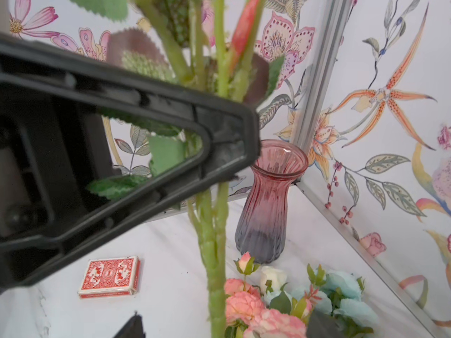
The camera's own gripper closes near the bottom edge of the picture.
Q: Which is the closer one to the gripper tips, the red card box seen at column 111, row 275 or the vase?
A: vase
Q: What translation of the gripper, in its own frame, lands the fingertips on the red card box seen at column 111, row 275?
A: left 20.8 cm; down 22.9 cm; forward 26.8 cm
